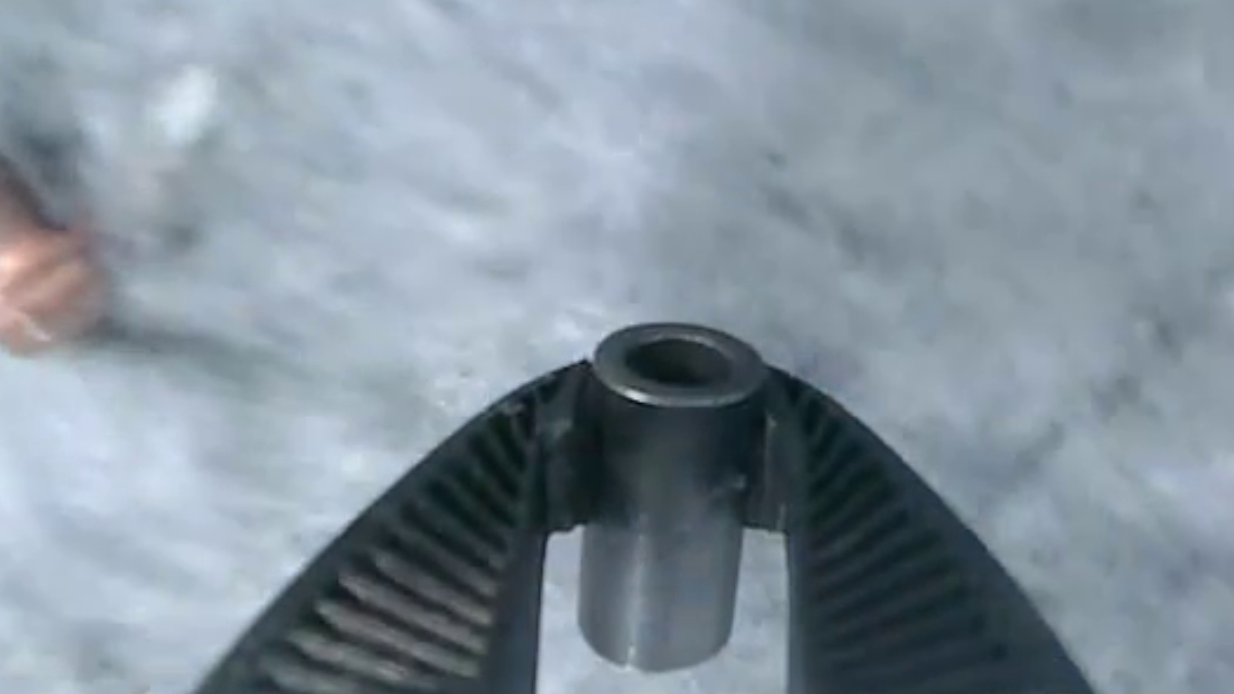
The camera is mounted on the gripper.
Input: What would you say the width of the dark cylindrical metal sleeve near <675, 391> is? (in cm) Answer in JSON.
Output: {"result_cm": 1.6}
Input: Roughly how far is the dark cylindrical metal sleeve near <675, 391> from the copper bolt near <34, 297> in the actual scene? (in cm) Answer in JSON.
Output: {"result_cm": 7.0}
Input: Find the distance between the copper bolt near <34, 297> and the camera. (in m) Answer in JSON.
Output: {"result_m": 0.114}
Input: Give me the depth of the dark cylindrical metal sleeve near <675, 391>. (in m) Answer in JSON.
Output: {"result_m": 0.109}
